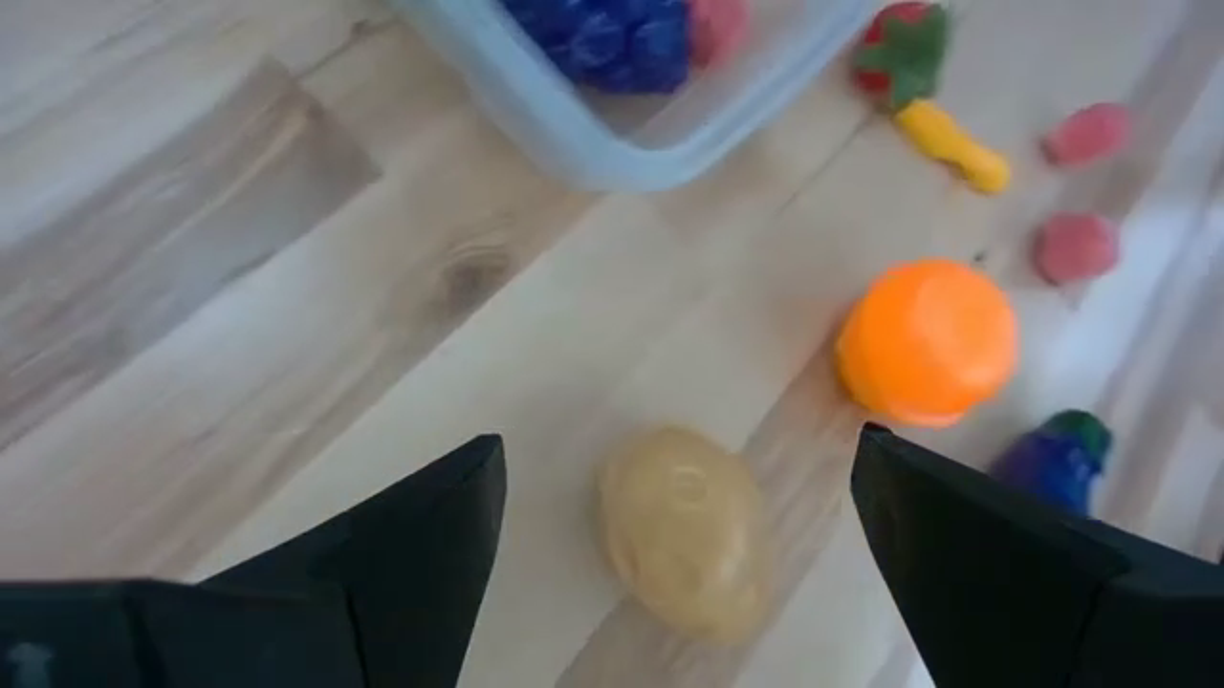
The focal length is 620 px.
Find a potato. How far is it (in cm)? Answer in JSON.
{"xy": [685, 526], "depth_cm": 15.3}
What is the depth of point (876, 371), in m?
0.196
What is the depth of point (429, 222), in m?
0.172
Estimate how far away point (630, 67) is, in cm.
17.3
